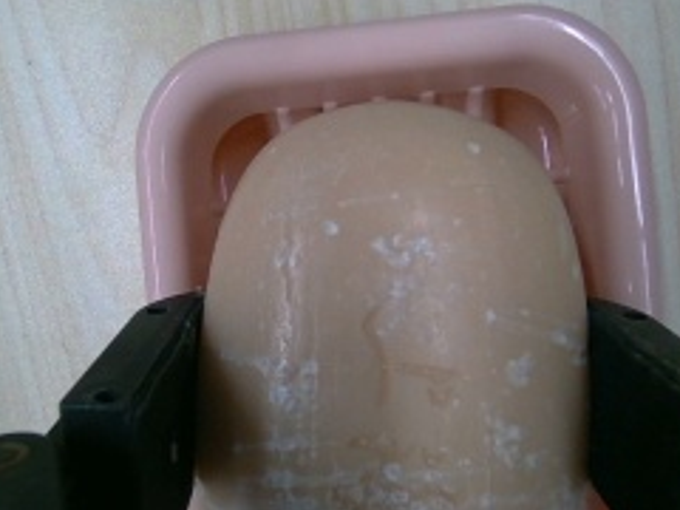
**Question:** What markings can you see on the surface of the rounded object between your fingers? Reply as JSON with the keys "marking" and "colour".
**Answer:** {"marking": "scuffs and specks", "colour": "whitish"}

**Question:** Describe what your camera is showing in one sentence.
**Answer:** A smooth, rounded tan object with whitish scuffs sits between two black gripper fingers, above a pink tray with rounded corners on a pale wood-grain surface.

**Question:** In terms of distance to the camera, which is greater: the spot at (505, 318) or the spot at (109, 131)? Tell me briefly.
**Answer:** I'd go with the spot at (109, 131).

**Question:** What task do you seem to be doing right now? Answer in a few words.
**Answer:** Picking up or placing an object at a tray

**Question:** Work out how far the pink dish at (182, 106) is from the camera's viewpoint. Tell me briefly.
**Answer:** I'd estimate 10.2 centimeters.

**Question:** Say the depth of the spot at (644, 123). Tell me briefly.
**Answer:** 10.3 centimeters or so.

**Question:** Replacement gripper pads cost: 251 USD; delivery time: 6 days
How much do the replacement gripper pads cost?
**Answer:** The replacement gripper pads cost 251 USD.

